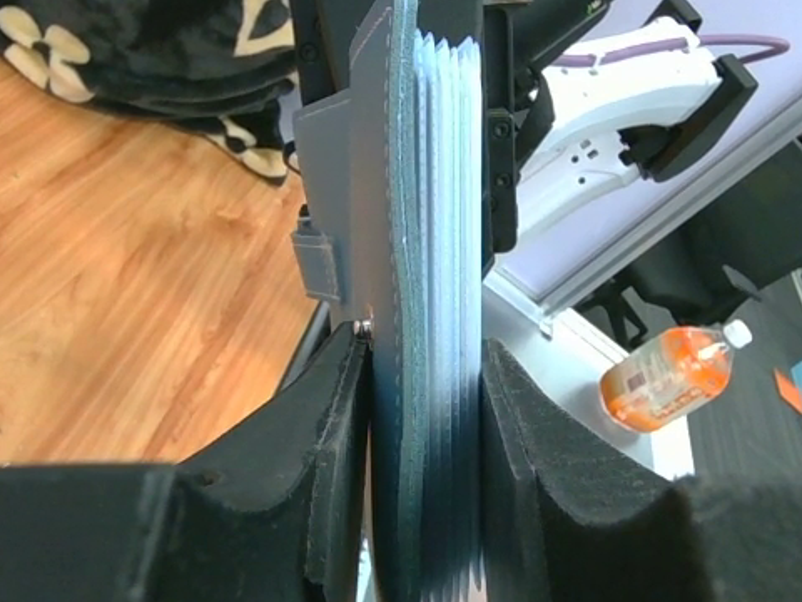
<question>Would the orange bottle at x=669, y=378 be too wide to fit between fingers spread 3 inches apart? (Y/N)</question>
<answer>Y</answer>
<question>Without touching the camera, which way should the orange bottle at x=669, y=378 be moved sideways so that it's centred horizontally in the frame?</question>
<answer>left</answer>
